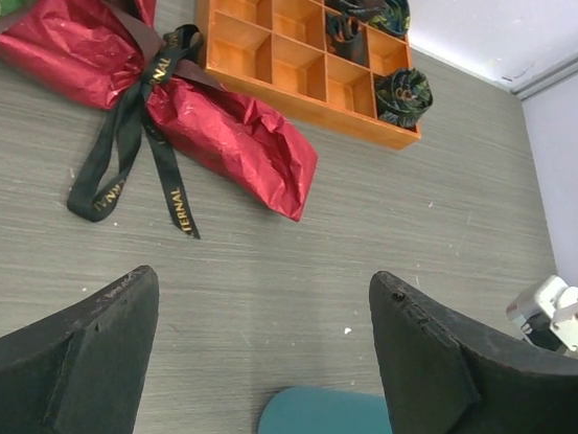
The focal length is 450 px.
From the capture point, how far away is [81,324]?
0.293ft

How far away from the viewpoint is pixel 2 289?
38.5 centimetres

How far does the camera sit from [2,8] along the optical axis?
1.323 feet

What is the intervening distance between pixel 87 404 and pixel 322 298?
48.9 centimetres

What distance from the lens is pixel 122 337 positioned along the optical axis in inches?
4.29

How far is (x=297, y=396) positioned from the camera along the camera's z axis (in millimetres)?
461

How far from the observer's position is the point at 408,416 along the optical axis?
0.351ft

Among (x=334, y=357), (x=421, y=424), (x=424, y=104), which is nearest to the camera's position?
(x=421, y=424)

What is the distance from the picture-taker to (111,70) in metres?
0.455

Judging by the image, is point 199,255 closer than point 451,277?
Yes

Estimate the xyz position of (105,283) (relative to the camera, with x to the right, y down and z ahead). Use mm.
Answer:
(-181, 66, 433)

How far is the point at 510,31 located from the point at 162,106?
0.688 m

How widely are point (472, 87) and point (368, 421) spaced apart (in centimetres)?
75.0

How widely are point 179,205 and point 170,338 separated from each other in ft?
0.469

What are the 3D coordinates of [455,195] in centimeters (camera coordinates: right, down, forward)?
(27.8, -3.7, 77.0)

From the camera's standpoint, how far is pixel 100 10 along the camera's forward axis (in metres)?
0.447

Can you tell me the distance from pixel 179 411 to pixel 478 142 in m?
0.701

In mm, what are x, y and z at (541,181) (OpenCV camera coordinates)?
(514, -72, 937)

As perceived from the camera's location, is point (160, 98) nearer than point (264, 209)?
Yes

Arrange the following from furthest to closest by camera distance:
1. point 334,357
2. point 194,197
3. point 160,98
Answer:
point 334,357 → point 194,197 → point 160,98

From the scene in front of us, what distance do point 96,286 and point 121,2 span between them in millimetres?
290

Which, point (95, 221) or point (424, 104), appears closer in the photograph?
point (95, 221)

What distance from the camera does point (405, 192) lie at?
0.703 meters
